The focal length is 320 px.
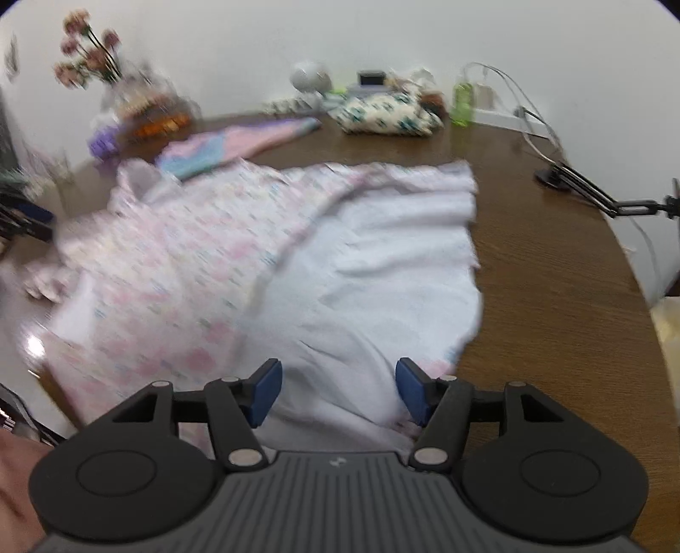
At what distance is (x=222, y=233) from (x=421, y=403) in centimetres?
23.3

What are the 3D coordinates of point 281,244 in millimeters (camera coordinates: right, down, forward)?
(-49, -37, 258)

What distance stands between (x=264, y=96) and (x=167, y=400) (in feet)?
2.921

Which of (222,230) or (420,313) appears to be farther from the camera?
(222,230)

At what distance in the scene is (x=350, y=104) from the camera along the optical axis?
47.8 centimetres

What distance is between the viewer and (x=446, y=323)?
188mm

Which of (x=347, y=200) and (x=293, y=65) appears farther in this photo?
(x=293, y=65)

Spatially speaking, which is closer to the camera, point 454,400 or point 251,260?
point 454,400

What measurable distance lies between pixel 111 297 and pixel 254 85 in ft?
2.473

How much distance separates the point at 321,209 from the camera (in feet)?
0.942

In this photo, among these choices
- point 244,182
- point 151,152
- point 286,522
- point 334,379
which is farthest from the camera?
point 151,152

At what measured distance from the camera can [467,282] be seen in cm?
21.1

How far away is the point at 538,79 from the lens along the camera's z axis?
46.9 centimetres

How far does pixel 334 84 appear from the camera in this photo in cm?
66.6

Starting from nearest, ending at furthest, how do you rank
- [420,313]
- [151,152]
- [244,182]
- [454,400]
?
[454,400]
[420,313]
[244,182]
[151,152]

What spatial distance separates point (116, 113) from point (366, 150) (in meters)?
0.861

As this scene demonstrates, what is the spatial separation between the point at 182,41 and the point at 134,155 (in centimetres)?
40.9

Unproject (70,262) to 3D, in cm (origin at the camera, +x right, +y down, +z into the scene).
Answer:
(-33.1, -3.2, 28.4)

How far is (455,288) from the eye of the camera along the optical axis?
207 mm

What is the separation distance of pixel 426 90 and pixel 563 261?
0.491 meters

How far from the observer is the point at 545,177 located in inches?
13.66

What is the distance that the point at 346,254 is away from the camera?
244mm

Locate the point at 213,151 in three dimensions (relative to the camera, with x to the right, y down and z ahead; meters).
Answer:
(-0.213, -0.231, 0.469)
